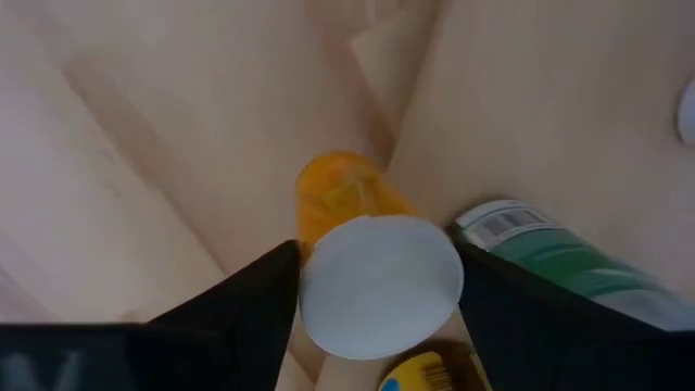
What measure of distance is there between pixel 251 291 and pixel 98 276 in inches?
8.30

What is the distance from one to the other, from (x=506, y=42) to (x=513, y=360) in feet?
0.44

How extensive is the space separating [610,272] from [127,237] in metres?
0.24

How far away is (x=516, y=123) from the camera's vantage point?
0.17 meters

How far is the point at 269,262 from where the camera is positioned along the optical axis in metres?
0.09

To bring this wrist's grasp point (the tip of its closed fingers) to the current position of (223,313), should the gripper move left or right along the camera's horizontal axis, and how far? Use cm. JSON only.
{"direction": "left", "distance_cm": 3.2}

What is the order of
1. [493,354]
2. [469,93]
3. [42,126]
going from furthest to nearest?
[42,126]
[469,93]
[493,354]

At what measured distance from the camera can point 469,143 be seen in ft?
0.55

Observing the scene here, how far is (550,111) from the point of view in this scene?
167mm

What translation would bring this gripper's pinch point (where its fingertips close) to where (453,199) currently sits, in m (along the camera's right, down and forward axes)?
(0.042, -0.019, 0.069)

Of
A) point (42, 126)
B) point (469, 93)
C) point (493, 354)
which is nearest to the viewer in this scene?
point (493, 354)

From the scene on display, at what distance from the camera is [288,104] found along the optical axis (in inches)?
7.74

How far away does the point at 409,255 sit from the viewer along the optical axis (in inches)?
3.53

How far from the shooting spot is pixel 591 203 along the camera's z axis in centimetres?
18.7

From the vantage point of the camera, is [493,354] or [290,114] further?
[290,114]

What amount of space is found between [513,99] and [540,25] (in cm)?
3.2

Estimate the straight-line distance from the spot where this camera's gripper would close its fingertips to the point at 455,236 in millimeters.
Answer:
77

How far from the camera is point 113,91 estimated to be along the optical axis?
18.5cm

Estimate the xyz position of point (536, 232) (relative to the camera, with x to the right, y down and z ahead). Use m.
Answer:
(0.075, 0.014, 0.141)

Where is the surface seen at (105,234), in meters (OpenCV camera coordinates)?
(-0.149, 0.022, 0.213)

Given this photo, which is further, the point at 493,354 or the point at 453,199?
the point at 453,199

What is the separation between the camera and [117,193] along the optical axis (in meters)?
0.20

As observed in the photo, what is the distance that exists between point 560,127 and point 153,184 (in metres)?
0.22

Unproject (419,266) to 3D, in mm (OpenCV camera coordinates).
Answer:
(18, 18, 91)

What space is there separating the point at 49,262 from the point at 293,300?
21.2 cm

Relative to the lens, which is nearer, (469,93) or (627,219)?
(469,93)

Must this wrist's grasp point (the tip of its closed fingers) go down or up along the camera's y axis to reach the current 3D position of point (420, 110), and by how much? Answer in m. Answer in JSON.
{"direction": "up", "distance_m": 0.060}
